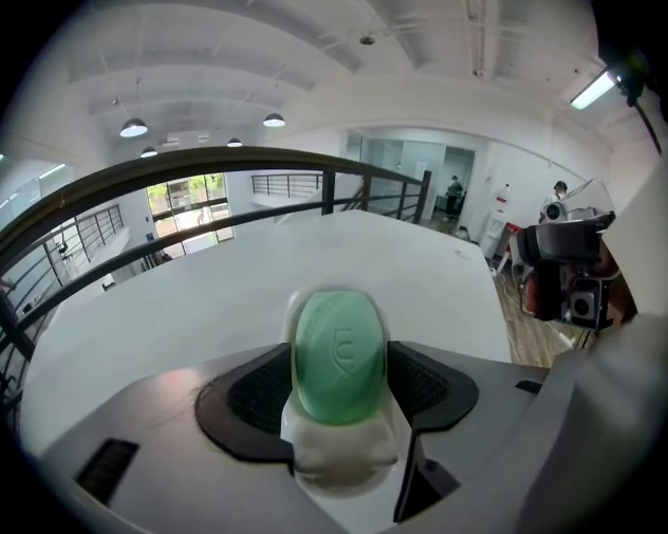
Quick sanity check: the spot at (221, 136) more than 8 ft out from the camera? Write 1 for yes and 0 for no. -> 1
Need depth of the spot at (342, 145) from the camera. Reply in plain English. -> The distance between the lens and the spot at (342, 145) is 13.6 ft.
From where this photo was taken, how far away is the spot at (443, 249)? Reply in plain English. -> The spot at (443, 249) sits 1.5 ft from the camera.
